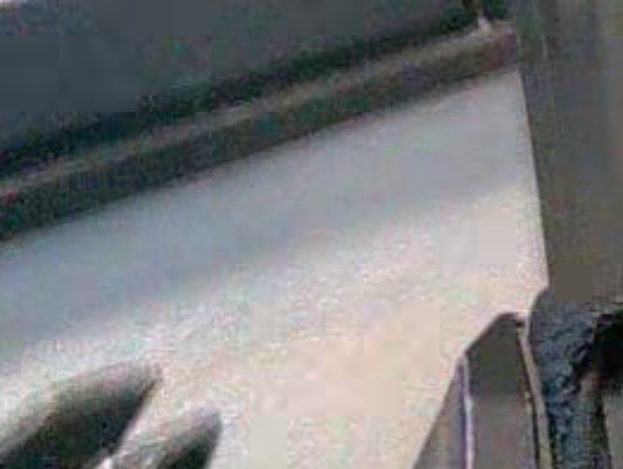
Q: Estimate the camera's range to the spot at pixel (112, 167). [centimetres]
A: 45.9 centimetres
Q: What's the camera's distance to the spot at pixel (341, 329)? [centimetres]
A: 53.3 centimetres
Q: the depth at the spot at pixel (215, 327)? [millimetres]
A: 498 millimetres
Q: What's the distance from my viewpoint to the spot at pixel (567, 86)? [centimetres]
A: 37.5 centimetres
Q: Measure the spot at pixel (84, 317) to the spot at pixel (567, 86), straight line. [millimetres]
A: 246 millimetres
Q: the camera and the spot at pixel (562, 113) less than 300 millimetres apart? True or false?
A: False
